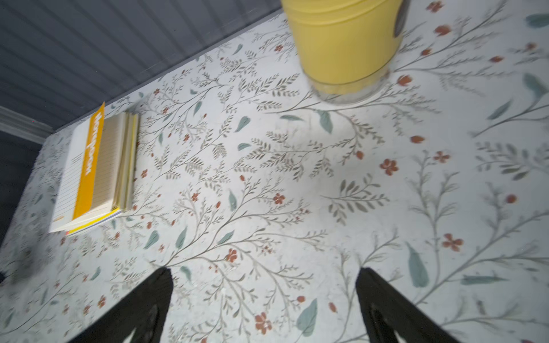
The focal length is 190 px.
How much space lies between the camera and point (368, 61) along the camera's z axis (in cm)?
19.7

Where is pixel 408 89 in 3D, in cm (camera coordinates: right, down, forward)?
(17.7, -9.0, 23.8)

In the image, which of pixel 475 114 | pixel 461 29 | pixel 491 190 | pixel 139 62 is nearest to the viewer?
pixel 491 190

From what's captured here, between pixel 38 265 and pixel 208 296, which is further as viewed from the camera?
pixel 38 265

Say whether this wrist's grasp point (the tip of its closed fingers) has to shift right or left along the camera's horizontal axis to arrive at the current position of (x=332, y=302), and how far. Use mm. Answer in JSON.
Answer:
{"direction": "right", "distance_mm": 67}

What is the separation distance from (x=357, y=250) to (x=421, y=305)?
0.202 feet

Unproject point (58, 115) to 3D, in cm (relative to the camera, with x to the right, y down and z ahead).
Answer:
(-64.4, -15.3, 59.6)

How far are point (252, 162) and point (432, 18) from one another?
303 millimetres

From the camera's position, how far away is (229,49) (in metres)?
0.41

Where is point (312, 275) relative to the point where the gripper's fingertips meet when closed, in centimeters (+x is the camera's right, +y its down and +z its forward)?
(5.0, 5.8, 11.3)

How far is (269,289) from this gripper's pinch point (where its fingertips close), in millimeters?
148

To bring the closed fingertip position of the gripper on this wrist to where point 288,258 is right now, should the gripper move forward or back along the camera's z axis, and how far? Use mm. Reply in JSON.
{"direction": "forward", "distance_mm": 128}

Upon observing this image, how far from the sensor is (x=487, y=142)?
191 millimetres

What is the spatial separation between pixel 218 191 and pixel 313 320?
0.631ft

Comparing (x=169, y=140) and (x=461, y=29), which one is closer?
(x=461, y=29)

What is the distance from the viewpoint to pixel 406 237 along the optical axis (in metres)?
0.19

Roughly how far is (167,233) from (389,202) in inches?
12.18

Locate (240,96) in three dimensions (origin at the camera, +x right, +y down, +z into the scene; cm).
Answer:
(-4.6, -12.1, 34.9)

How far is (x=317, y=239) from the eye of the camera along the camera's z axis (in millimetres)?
219

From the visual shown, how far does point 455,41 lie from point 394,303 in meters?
0.31

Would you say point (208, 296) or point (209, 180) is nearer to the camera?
point (208, 296)

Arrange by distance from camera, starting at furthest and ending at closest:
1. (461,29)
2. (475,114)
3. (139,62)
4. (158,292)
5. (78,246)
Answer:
(139,62), (78,246), (461,29), (475,114), (158,292)

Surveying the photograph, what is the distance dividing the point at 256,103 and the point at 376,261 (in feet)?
0.87

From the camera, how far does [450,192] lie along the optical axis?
0.19 meters

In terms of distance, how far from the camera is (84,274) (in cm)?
34.5

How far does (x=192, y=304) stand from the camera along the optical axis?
9.79 inches

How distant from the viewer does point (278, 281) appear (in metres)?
0.22
